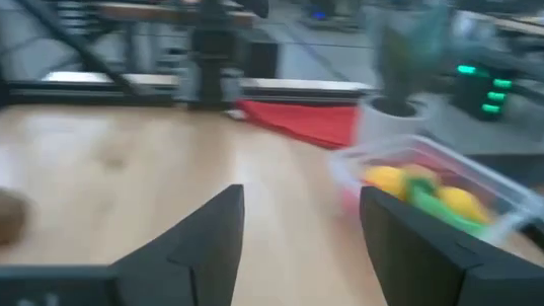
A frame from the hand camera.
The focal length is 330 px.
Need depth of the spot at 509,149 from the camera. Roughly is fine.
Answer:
Looks like 2.55 metres.
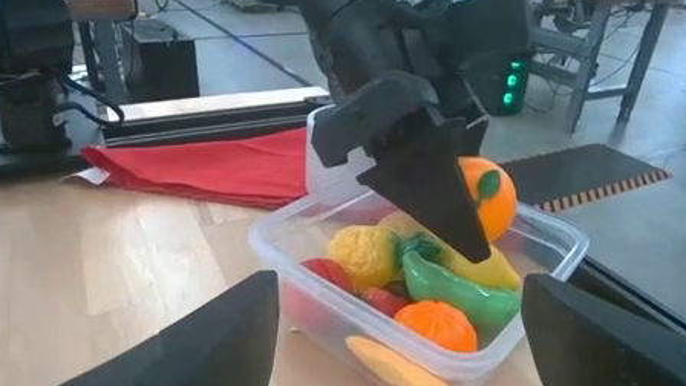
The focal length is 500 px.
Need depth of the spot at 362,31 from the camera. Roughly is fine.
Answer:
Looks like 0.29 metres.
